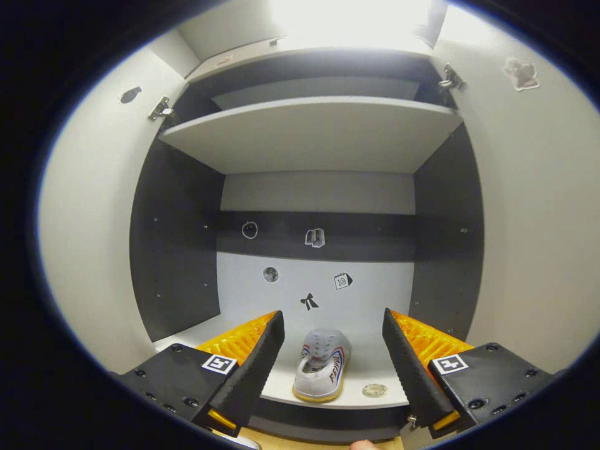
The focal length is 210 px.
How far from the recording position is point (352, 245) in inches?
16.51

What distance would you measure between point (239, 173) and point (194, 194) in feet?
0.498

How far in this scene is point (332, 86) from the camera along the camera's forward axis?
12.39 inches

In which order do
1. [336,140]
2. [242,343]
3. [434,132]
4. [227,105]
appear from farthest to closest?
[227,105], [336,140], [434,132], [242,343]

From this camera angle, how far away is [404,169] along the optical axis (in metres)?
0.386

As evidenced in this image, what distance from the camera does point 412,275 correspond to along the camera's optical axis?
1.247 ft

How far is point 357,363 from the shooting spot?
0.894 ft

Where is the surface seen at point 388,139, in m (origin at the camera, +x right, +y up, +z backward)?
(0.142, 0.166, -0.285)

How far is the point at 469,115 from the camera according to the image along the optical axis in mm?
131

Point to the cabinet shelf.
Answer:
(370,382)

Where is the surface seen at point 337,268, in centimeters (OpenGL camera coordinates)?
(8.1, -10.8, -42.2)

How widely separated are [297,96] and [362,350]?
0.633 meters

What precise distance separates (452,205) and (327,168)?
0.973 ft

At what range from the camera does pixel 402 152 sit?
316mm

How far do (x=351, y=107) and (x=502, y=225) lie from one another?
0.781ft

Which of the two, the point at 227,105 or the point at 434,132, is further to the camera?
the point at 227,105

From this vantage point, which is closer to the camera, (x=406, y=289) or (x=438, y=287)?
(x=438, y=287)

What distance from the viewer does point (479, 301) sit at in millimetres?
128
